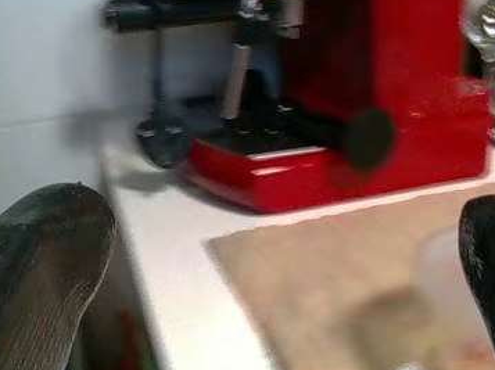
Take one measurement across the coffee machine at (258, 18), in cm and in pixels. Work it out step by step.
Real size ≈ 27.6 cm
Endpoints: (114, 27), (460, 6)
Size in the image = sqrt((460 - 114)^2 + (27 - 6)^2) = 347 px
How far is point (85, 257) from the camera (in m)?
0.089
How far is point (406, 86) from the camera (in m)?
0.445
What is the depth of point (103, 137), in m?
0.600
